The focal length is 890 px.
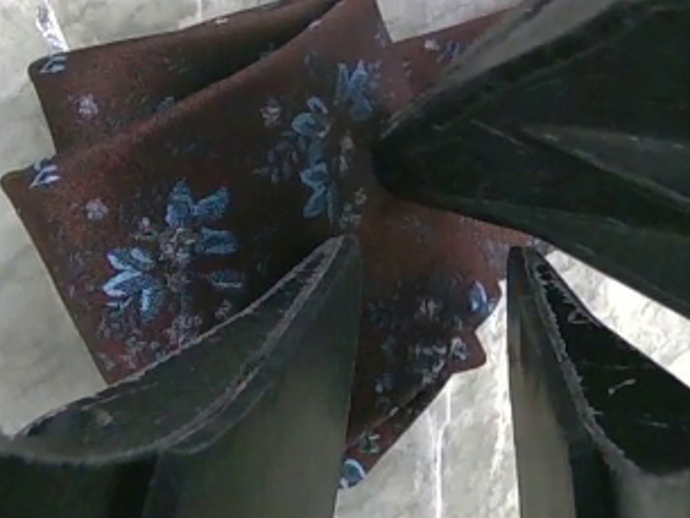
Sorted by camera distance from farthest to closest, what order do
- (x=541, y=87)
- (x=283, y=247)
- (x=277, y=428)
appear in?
(x=283, y=247)
(x=541, y=87)
(x=277, y=428)

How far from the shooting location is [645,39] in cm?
10.3

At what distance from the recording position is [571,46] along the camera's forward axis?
106 millimetres

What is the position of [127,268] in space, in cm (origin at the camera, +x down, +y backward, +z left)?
(0.1, -13.3, 3.1)

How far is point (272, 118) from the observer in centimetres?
13.9

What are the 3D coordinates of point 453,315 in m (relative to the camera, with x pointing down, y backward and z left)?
(0.010, -0.162, -0.020)

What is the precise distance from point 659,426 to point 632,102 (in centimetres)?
5.5

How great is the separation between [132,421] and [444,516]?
0.138m

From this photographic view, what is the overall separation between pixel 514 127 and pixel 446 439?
0.093m

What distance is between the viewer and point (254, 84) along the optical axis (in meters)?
0.137

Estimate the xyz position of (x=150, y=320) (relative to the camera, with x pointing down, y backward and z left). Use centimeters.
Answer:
(0.8, -13.5, 2.8)

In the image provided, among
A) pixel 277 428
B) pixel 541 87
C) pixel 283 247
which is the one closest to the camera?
pixel 277 428

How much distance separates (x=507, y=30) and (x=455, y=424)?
10.3 centimetres

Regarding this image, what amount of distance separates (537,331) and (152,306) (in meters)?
0.058

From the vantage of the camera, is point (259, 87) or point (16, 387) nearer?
point (259, 87)

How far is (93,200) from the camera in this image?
0.130 meters

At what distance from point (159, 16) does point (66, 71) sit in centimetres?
3.1

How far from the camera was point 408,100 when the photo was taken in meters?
0.164

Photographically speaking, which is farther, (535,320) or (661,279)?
(661,279)

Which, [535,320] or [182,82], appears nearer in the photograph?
[535,320]

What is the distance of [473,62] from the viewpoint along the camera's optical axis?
0.436 feet

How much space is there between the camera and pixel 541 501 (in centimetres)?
9.7

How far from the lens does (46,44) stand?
0.154 meters
